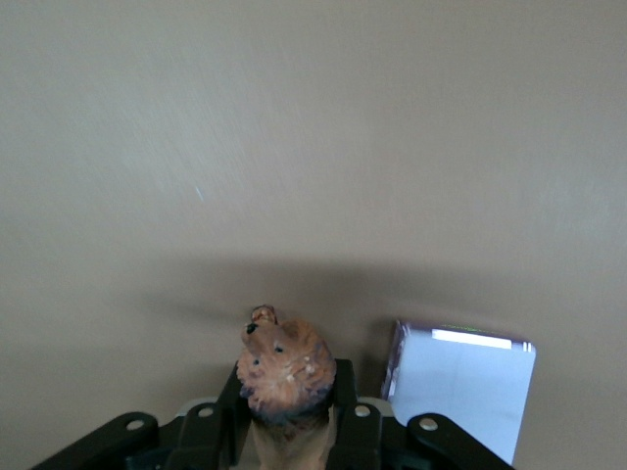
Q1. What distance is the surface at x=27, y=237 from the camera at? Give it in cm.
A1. 17.9 cm

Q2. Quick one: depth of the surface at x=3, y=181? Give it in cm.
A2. 17.6 cm

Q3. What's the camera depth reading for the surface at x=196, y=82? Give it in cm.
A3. 18.1 cm

